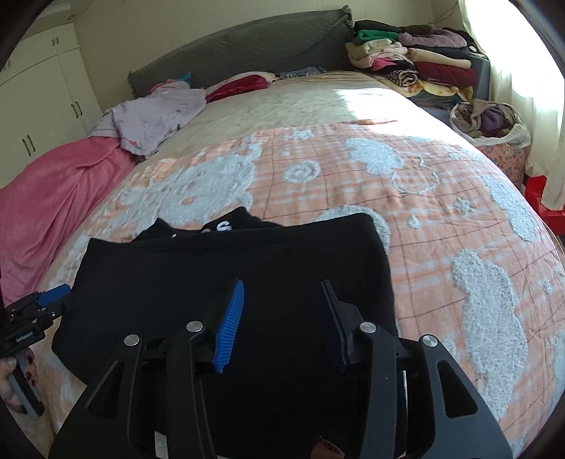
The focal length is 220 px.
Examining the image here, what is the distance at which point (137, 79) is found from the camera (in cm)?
140.5

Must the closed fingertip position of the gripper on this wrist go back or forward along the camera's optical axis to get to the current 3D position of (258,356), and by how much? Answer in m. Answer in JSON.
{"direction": "forward", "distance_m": 0.021}

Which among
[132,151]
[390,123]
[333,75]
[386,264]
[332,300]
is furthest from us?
[333,75]

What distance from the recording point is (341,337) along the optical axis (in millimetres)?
73

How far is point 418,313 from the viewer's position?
14.8 centimetres

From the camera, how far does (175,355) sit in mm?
59

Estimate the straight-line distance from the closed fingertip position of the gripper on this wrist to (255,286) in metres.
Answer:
0.071

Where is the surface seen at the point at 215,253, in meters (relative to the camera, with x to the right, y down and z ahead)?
(-0.073, 0.024, 0.234)

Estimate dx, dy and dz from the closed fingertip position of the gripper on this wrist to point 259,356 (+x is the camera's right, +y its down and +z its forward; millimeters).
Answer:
(-18, 62, 21)

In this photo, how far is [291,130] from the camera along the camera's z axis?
1.600ft

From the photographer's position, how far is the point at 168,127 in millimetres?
775

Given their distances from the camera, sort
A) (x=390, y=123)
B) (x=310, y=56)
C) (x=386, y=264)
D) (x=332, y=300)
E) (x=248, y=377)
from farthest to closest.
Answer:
(x=310, y=56) → (x=390, y=123) → (x=386, y=264) → (x=248, y=377) → (x=332, y=300)

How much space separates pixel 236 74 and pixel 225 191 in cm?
172.0

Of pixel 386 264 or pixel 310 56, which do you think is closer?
pixel 386 264

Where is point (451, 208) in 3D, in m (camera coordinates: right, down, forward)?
(0.221, -0.030, 0.216)

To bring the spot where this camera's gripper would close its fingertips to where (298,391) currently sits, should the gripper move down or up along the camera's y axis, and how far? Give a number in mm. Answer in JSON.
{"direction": "down", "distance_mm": 76}

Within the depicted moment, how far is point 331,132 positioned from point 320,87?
24.19 inches

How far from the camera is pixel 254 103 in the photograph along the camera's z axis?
0.834 m

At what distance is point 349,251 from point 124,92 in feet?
8.969

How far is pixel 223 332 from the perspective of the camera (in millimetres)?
77

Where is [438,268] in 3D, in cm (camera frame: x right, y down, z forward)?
(15.5, 3.6, 17.1)

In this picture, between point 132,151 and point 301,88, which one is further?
point 301,88

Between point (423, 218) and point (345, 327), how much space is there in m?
0.208

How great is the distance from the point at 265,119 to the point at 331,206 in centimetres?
47.5

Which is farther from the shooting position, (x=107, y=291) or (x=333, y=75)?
(x=333, y=75)

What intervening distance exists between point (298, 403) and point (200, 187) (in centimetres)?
36.3

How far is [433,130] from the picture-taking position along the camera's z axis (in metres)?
0.377
